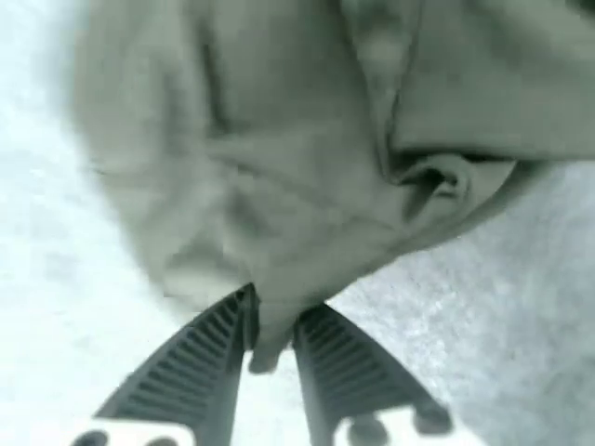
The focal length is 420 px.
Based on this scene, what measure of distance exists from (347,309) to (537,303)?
0.080m

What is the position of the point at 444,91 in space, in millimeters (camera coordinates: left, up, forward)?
(-51, 45, 144)

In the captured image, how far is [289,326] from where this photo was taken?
0.410 feet

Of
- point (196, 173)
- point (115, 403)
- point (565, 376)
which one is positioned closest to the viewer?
point (115, 403)

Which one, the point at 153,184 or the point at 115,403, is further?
the point at 153,184

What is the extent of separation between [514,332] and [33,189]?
21.6cm

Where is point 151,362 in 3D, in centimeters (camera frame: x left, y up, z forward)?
(3.2, -3.1, 9.4)

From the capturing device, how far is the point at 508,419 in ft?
0.626

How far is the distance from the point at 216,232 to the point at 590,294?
15.5 cm

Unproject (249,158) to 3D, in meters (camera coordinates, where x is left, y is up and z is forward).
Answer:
(0.017, 0.024, 0.156)

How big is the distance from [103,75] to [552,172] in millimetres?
175

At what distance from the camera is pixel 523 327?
18.1 centimetres

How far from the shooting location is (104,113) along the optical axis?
0.528ft

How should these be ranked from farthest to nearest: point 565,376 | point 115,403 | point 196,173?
point 565,376 → point 196,173 → point 115,403

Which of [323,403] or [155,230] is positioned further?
[155,230]

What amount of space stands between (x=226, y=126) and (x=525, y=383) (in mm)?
169

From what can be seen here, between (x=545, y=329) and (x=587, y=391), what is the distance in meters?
0.037

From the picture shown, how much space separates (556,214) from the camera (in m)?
0.167

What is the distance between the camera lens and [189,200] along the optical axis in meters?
0.163

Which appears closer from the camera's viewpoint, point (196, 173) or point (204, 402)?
point (204, 402)

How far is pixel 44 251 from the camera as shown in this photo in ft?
0.618

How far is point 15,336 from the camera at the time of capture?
0.203 m

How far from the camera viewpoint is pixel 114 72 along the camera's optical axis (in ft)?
0.508
